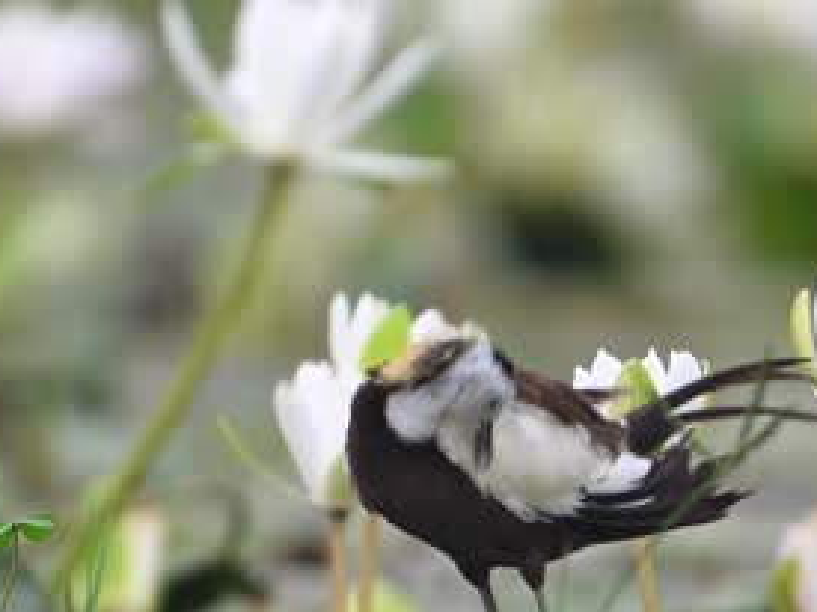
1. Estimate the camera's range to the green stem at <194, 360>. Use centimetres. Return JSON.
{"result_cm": 277.3}
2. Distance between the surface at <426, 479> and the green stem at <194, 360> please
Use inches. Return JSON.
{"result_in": 30.6}
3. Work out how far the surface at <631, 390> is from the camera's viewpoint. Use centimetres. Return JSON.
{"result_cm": 207.0}
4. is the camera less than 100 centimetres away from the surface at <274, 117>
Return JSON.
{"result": false}
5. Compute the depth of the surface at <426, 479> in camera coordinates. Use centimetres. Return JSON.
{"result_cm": 200.5}
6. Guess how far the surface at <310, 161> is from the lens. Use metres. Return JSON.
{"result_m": 2.749}
